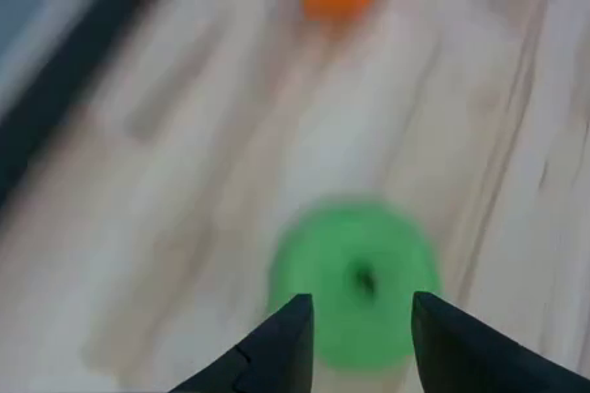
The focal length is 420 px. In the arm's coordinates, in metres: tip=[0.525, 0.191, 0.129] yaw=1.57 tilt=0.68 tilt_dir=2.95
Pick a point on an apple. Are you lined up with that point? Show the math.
Apple: at (351, 282)
Where the gripper would land if lowered straight down: (326, 335)
Gap right in the picture ≈ 0.010 m
Gap up in the picture ≈ 0.021 m
Picture right, in the arm's axes = (cos(yaw), sin(yaw)) = (cos(1.57), sin(1.57)) = (0.001, 1.000)
Picture up, in the arm's axes = (-sin(yaw), cos(yaw)) = (-1.000, 0.001)
Move = gap right × picture right + gap up × picture up = 0.010 × (0.001, 1.000) + 0.021 × (-1.000, 0.001) = (-0.021, 0.010) m
Target = tip + move = (0.525, 0.191) + (-0.021, 0.010) = (0.504, 0.201) m
Distance to move = √((-0.021)² + 0.010²) = 0.023 m
Lined up (within 0.02 m)? 0.023 ≥ 0.02, so no
